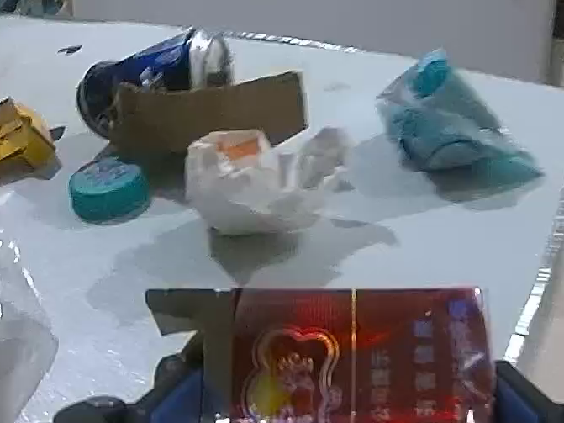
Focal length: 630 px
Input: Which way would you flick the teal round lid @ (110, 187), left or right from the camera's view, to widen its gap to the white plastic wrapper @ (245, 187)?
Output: Left.
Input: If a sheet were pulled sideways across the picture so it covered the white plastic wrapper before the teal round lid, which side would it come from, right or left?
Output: Right.
